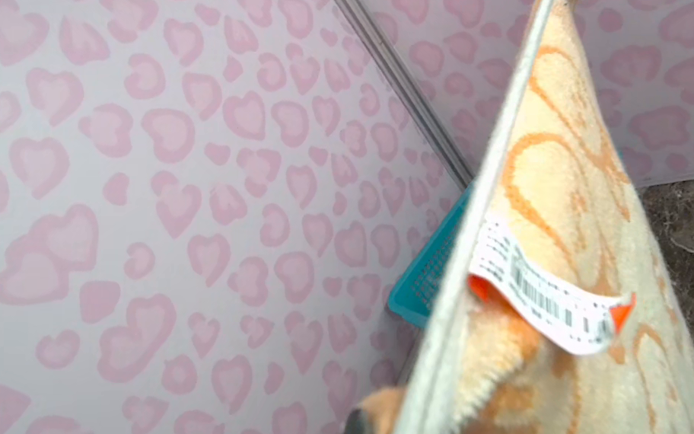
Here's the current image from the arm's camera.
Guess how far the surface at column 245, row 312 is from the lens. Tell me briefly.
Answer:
Estimated at 28.8 in.
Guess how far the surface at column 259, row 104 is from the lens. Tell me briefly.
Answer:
Estimated at 30.6 in.
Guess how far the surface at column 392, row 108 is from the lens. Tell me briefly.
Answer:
Estimated at 37.7 in.
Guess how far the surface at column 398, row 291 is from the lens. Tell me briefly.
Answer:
Estimated at 32.8 in.
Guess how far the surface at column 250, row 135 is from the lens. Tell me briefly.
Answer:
Estimated at 30.0 in.
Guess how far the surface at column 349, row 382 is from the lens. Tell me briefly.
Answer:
Estimated at 32.6 in.
